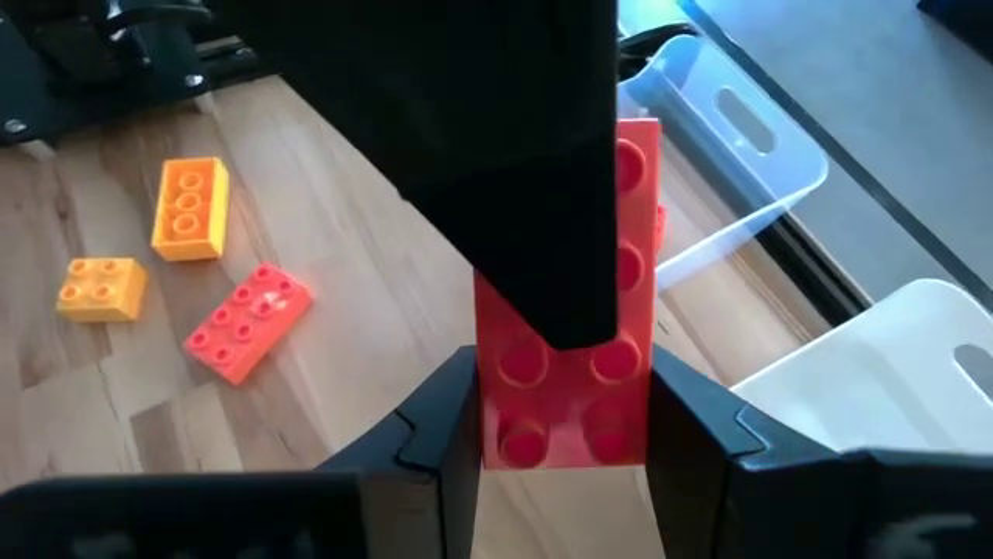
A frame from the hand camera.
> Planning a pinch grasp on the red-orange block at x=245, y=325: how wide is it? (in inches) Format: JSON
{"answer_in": 1.4}
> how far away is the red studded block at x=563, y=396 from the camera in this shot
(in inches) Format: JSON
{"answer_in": 3.5}
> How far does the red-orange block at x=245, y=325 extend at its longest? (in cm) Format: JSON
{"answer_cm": 6.5}
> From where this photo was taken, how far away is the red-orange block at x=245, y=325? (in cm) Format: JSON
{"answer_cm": 28.1}
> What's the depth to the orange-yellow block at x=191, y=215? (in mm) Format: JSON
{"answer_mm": 308}
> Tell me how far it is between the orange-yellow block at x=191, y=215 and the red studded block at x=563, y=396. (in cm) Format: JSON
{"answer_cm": 30.6}
